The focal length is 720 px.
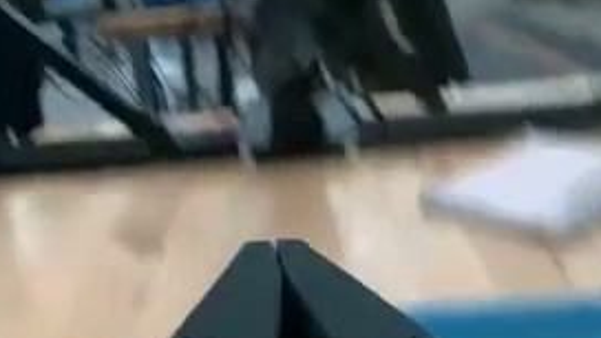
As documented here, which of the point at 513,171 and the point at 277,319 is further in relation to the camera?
the point at 513,171

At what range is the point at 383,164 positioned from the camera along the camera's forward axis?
72.3cm

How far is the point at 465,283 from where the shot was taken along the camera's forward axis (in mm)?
503

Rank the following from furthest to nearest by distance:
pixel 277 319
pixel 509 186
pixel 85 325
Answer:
pixel 509 186, pixel 85 325, pixel 277 319

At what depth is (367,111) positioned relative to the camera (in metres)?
0.758

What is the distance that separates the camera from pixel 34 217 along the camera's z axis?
66.2 centimetres

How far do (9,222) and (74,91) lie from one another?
16.2 centimetres

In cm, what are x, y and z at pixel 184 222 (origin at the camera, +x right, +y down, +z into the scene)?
(-10.3, 4.6, 62.7)

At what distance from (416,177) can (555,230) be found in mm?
162

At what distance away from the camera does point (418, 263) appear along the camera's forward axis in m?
0.533

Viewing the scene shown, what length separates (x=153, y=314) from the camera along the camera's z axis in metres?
0.486

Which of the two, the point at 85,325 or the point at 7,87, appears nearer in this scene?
the point at 85,325

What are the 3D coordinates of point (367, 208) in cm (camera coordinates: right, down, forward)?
(5.5, 3.4, 62.8)

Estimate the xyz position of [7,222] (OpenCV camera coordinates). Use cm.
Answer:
(-27.8, 5.0, 65.4)

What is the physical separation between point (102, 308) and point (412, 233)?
24.5cm

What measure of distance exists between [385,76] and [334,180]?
0.731ft

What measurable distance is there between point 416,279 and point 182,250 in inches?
7.30

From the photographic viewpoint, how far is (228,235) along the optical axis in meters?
0.597

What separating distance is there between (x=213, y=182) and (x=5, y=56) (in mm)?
276

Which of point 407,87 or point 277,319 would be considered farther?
point 407,87

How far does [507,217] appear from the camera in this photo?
56.8 cm

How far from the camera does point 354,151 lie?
75.4 centimetres

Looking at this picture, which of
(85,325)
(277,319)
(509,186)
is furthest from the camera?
(509,186)
